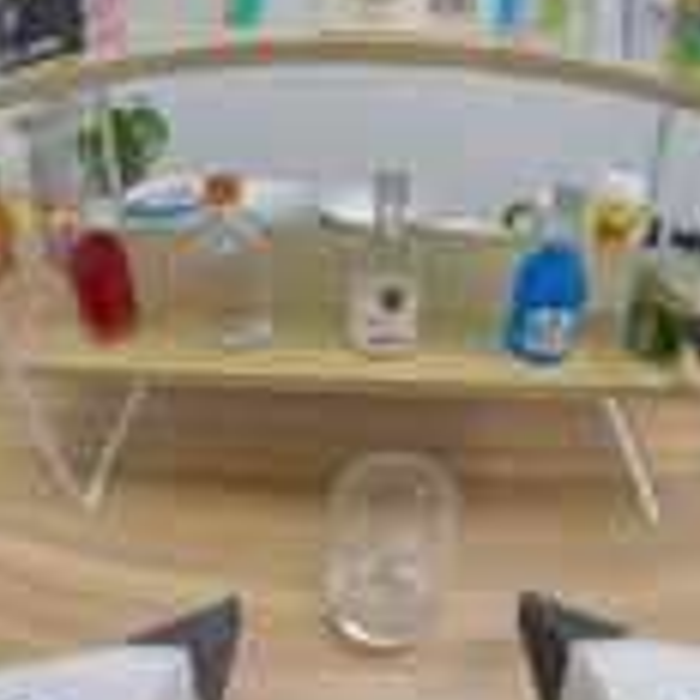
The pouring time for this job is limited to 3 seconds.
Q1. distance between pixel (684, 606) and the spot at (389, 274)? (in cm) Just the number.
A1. 33.4

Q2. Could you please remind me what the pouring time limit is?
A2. 3 seconds

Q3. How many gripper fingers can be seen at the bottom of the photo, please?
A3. Two gripper fingers can be seen.

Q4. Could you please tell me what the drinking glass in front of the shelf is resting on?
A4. The drinking glass is resting on the wooden table.

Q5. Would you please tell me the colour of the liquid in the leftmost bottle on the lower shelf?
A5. The liquid in that bottle is red.

